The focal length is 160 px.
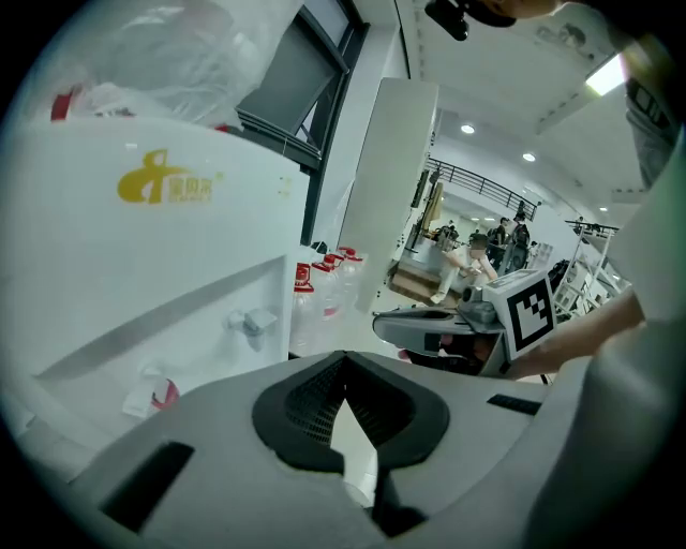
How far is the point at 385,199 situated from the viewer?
3.394 feet

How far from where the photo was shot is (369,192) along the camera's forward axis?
1.062 m

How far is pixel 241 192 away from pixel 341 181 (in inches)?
46.07

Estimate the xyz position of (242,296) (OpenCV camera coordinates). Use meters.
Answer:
(-0.123, 0.034, 0.185)

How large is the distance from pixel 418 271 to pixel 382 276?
1.152 meters

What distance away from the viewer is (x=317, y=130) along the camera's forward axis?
1.007 m

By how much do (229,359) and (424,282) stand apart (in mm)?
2185

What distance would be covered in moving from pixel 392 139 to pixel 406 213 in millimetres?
534

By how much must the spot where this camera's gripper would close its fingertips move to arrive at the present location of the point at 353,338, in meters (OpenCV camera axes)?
(0.077, 0.418, 0.955)

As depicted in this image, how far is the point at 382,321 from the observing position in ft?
0.550

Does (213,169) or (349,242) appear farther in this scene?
(349,242)

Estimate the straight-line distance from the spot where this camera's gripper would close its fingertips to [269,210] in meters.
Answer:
0.136

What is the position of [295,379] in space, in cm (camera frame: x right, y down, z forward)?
(-2.2, 5.3, 6.8)

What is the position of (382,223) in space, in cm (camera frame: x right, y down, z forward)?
(28.8, -32.4, 109.2)

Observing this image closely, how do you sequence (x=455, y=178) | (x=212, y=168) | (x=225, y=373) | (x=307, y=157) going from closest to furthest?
(x=212, y=168)
(x=225, y=373)
(x=307, y=157)
(x=455, y=178)

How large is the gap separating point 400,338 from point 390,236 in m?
1.033

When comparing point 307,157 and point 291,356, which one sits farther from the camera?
point 307,157

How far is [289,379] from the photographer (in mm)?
67

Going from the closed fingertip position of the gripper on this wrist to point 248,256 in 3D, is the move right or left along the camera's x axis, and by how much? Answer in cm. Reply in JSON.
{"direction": "left", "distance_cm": 9.2}

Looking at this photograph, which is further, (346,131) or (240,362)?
(346,131)

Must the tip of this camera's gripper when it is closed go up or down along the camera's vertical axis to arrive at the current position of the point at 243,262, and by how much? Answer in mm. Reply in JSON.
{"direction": "up", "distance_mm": 60}

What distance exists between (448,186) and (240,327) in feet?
25.224

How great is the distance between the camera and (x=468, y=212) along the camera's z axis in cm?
513.1

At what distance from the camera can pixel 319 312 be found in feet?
2.530

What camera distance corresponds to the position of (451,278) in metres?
1.587

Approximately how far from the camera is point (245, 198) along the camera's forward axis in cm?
11.1

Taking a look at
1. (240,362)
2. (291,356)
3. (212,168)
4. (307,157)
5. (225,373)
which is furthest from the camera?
(307,157)
